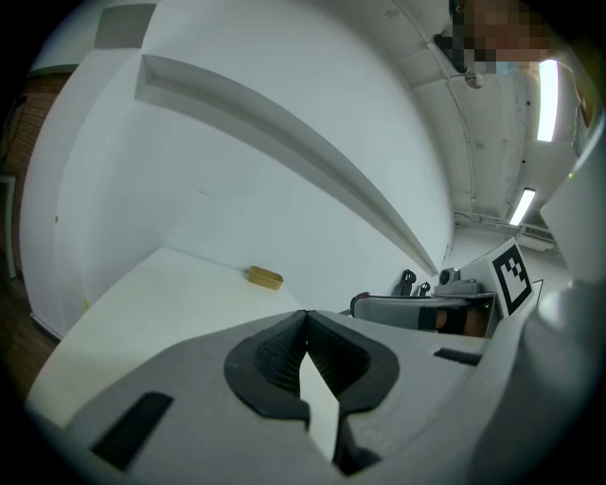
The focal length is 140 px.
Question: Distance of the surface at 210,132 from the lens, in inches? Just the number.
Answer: 18.9

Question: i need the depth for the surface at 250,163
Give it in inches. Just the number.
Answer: 23.7

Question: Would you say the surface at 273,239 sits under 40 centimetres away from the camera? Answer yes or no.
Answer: no

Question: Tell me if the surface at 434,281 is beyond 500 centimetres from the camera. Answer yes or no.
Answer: no

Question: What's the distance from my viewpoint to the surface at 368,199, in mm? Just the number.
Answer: 1025

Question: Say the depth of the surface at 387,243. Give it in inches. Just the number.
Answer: 51.5

